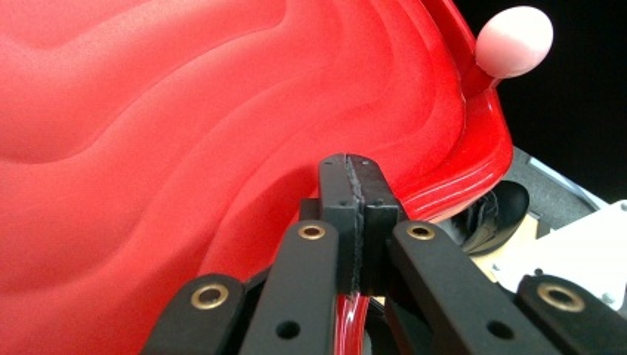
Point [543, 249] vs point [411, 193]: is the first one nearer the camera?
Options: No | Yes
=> No
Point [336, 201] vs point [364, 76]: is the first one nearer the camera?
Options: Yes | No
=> Yes
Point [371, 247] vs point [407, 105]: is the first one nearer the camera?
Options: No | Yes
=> Yes
